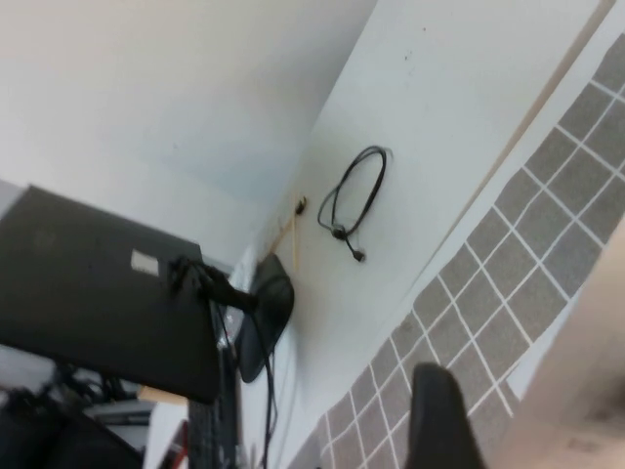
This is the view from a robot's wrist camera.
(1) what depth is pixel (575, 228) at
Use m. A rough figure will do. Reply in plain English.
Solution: Roughly 0.42 m.
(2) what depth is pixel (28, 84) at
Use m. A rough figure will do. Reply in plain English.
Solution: Roughly 1.03 m.
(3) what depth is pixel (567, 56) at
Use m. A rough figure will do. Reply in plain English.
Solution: Roughly 0.49 m.
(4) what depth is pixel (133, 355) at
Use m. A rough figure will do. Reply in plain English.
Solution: Roughly 0.66 m.
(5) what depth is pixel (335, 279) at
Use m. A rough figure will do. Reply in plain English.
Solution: Roughly 0.74 m.
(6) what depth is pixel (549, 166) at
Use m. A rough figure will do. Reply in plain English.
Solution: Roughly 0.47 m.
